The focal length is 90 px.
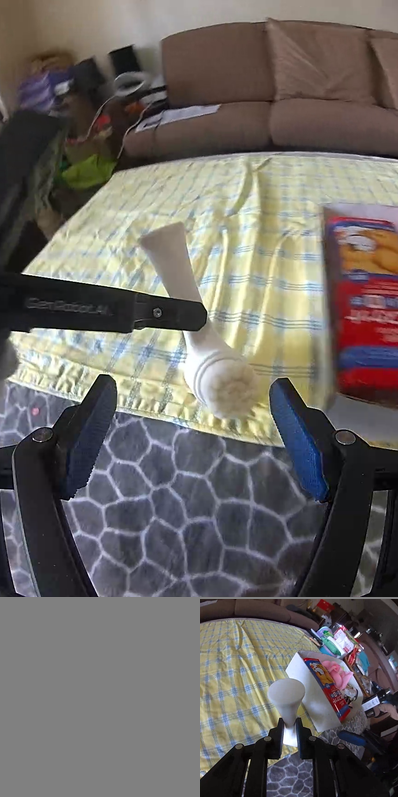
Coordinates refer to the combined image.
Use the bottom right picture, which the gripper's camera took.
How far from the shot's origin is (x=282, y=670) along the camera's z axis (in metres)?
0.25

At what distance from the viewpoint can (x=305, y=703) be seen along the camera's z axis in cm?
22.5

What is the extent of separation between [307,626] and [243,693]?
4.444 ft

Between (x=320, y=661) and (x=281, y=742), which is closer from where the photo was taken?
(x=281, y=742)

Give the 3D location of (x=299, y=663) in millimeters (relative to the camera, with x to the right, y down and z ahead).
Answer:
(2, -79, 204)

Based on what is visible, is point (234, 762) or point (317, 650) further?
point (317, 650)

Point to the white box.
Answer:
(305,684)

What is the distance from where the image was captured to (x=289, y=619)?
2.668ft

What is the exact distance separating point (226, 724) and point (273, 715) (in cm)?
9.0

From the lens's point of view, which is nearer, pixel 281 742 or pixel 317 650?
pixel 281 742

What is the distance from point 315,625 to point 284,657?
134.2 centimetres

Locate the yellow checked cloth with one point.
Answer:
[214, 675]

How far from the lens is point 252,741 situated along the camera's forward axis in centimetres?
13.1

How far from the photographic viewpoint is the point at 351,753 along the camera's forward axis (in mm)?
58

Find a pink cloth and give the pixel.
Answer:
[339,673]

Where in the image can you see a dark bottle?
(377,701)

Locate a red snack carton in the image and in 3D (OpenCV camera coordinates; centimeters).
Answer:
(326, 686), at (5.9, -2.5, 19.2)

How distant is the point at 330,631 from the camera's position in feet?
1.94

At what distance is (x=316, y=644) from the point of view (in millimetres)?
500

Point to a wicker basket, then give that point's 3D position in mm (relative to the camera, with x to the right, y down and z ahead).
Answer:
(357,679), at (347, -107, 465)

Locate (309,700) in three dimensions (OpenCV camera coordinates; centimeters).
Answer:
(2.3, 0.6, 21.4)

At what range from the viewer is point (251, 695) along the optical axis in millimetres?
166

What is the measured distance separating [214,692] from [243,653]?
12.9 centimetres
